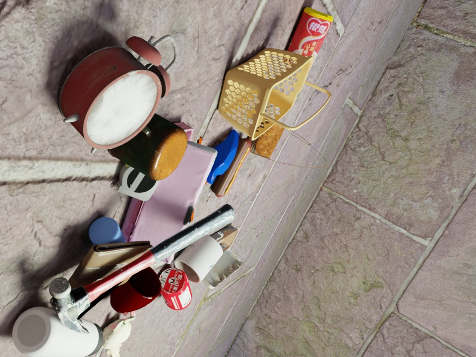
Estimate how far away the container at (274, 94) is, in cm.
87.2
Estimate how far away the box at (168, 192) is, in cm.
76.9
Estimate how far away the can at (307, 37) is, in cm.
101.5
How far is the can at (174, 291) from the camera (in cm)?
112.6
